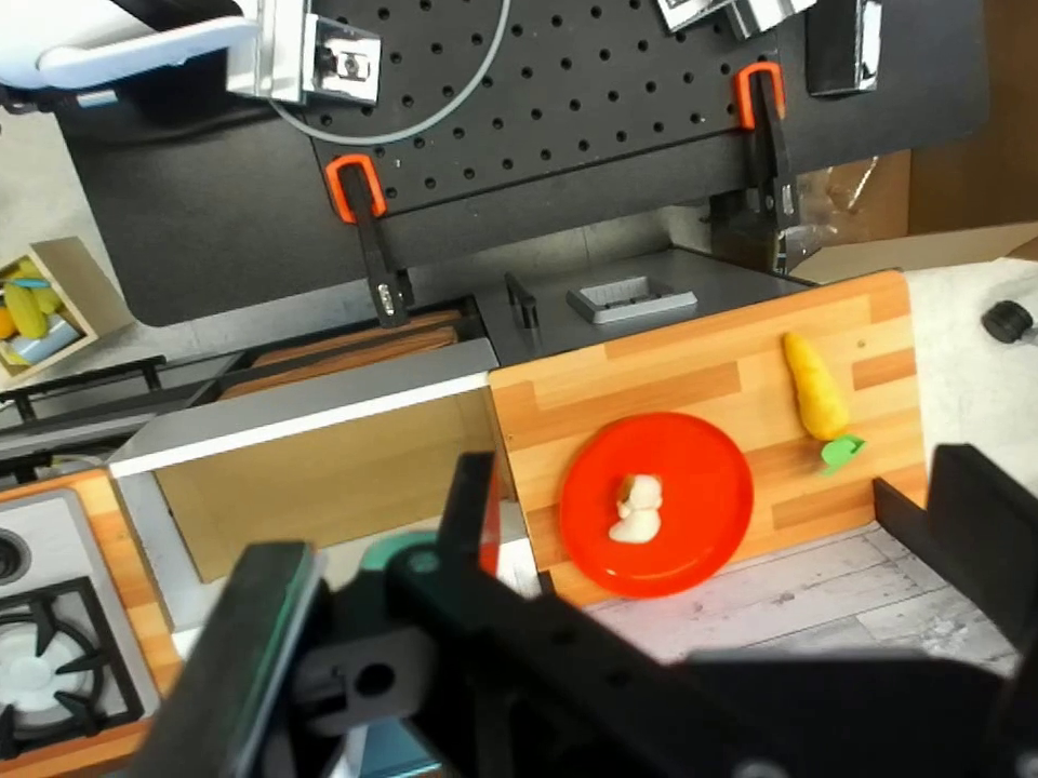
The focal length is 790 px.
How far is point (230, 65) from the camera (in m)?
0.439
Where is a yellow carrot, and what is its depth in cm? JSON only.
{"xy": [815, 387], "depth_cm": 70.4}
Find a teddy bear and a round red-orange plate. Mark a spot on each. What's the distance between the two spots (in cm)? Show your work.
Teddy bear: pixel (637, 507), depth ≈ 72.4 cm
Round red-orange plate: pixel (701, 466), depth ≈ 73.8 cm
Gap across the image ≈ 7.0 cm
Depth gap = 73.8 − 72.4 = 1.4 cm
Total distance = √(gap across the image² + depth gap²) = √(7.0² + 1.4²) = 7.1 cm
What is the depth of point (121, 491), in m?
0.692
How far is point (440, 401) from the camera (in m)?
0.777
